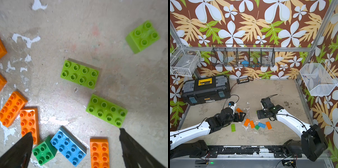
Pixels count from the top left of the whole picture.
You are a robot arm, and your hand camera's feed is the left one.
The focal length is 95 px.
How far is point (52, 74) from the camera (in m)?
0.18
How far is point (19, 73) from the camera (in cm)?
19.3
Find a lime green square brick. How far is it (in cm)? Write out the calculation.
Location: (142, 36)
Edge pixels: (135, 28), (148, 46)
Size in the image = sqrt((148 - 135)^2 + (46 - 28)^2) = 22 px
Physical size: about 3.2 cm
Distance = focal length * physical size / size in the image = 95 * 3.2 / 22 = 13.8 cm
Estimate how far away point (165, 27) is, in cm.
15.3
